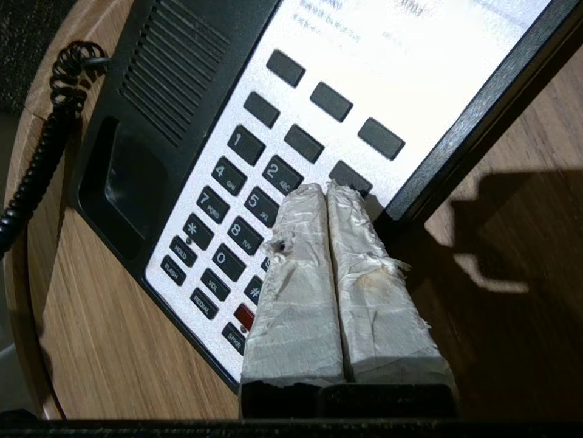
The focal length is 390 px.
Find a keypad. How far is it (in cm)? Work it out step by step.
Pixel: (243, 235)
Edge pixels: (231, 224), (257, 248)
Size in pixels = sqrt((257 - 231)**2 + (248 - 224)**2) = 35 px
Actual size ~ 1.5 cm
Distance = focal length * actual size / size in pixels = 390 * 1.5 / 35 = 16.7 cm
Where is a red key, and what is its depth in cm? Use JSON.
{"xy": [243, 315], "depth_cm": 16.6}
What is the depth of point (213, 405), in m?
0.218
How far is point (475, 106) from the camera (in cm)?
11.6
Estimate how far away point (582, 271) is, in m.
0.144
